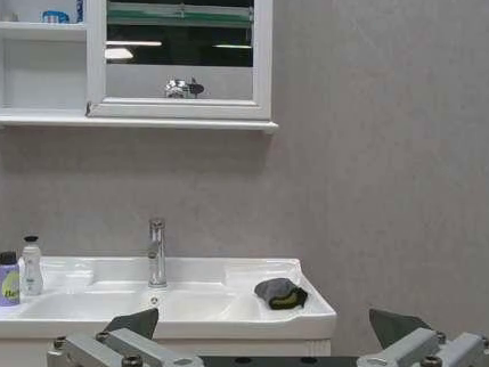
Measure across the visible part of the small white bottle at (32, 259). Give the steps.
Actual span ~ 13.5 cm
Endpoints: (32, 236), (32, 295)
Span in the image = 295 - 236 = 59 px
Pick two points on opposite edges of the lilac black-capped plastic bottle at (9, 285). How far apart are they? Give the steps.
Actual span ~ 11.5 cm
Endpoints: (9, 251), (9, 306)
Span in the image = 306 - 251 = 55 px
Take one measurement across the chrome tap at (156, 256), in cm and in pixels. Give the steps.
Actual span ~ 17.6 cm
Endpoints: (155, 218), (158, 287)
Span in the image = sqrt((158 - 155)**2 + (287 - 218)**2) = 69 px
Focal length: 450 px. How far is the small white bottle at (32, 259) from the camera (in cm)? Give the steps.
Distance from the camera = focal length * actual span / span in the image = 450 * 13.5 / 59 = 103.0 cm
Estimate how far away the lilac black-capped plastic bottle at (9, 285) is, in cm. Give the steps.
Distance from the camera = focal length * actual span / span in the image = 450 * 11.5 / 55 = 94.1 cm
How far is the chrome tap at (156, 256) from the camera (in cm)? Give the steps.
Distance from the camera = focal length * actual span / span in the image = 450 * 17.6 / 69 = 114.8 cm
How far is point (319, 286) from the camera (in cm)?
117.6
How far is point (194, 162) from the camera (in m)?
1.147
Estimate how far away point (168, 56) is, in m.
1.073
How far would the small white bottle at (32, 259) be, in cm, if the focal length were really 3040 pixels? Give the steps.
Distance from the camera = focal length * actual span / span in the image = 3040 * 13.5 / 59 = 695.6 cm
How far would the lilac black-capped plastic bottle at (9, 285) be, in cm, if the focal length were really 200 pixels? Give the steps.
Distance from the camera = focal length * actual span / span in the image = 200 * 11.5 / 55 = 41.8 cm
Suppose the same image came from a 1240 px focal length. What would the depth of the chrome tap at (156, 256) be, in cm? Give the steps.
Distance from the camera = focal length * actual span / span in the image = 1240 * 17.6 / 69 = 316.3 cm
